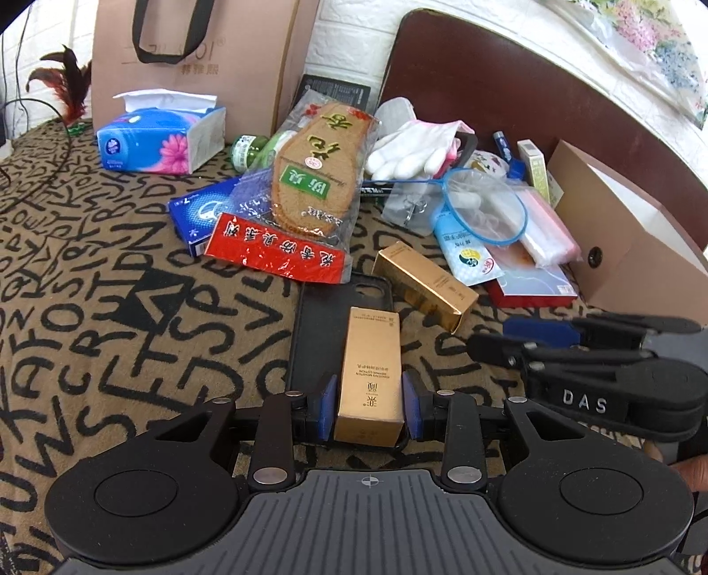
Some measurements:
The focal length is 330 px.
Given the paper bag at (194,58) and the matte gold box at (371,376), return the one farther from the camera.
The paper bag.
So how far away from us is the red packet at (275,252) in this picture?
Close to 0.235 m.
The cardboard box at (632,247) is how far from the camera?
Approximately 0.266 m.
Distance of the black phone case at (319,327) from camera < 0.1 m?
no
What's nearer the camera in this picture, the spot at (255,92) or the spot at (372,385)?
The spot at (372,385).
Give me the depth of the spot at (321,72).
0.416 m, roughly.
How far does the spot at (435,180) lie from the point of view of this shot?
It's 0.299 m away.
